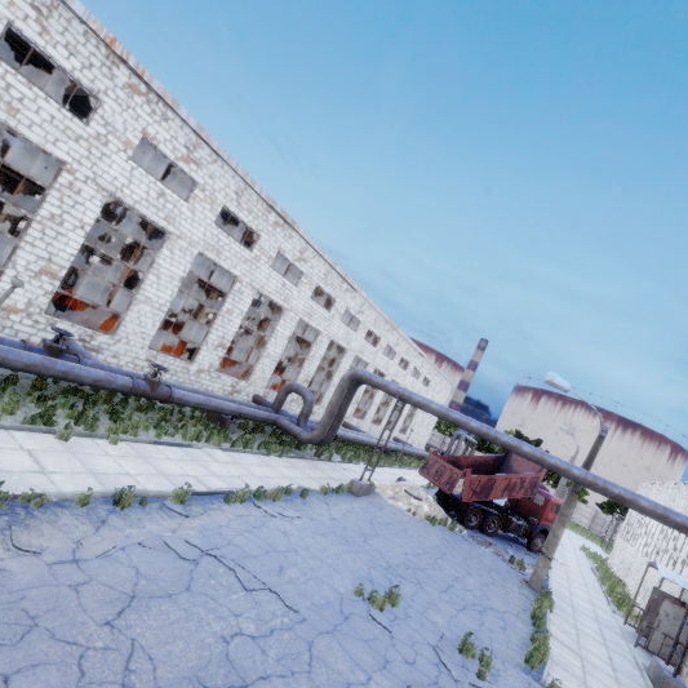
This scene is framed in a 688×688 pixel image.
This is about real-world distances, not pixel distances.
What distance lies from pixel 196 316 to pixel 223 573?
1504 inches

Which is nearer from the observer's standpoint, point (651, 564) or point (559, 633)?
point (559, 633)

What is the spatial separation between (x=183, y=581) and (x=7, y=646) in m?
2.83

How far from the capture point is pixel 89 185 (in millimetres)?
15255

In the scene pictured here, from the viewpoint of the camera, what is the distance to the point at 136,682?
5.02 metres

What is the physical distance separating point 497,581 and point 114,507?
14.3 metres

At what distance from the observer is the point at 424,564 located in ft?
45.5

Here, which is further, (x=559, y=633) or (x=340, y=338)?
(x=340, y=338)

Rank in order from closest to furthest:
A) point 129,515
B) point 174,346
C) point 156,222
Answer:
point 129,515
point 156,222
point 174,346

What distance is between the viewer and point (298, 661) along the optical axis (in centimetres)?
663

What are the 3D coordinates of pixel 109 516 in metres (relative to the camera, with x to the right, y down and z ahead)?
(-4.60, 3.39, 8.15)

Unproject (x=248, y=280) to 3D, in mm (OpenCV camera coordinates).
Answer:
(-5206, -3450, 22756)

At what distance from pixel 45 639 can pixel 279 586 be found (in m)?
4.32

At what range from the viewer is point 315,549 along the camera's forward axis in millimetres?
11083

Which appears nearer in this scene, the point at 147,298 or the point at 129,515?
the point at 129,515

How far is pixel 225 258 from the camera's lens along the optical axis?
21054 mm

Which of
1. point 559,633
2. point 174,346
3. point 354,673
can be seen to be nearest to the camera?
point 354,673

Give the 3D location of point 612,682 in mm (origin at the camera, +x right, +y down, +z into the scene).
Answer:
(7755, 9766, 11580)

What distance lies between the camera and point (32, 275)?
14808 millimetres

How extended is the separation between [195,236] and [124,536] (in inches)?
576

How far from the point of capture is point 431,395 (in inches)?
2180

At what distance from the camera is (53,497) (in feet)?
25.6

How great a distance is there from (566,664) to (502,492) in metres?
12.2
